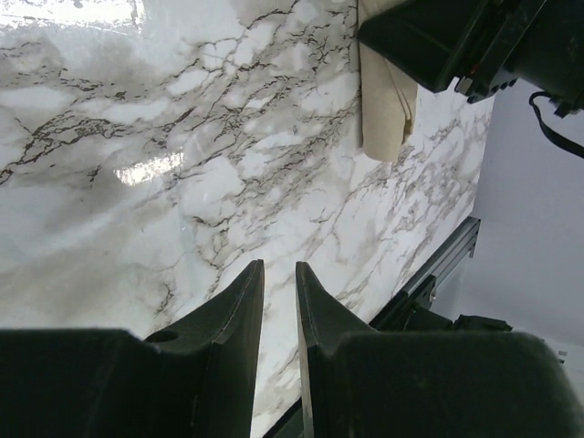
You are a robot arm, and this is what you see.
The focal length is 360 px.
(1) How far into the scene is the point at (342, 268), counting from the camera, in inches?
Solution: 14.1
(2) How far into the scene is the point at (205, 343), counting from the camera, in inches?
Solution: 2.6
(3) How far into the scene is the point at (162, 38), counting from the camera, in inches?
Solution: 6.3
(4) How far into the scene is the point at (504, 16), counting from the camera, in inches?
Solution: 7.7
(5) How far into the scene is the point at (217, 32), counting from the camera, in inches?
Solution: 7.1
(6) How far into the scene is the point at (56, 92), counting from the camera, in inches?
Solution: 5.4
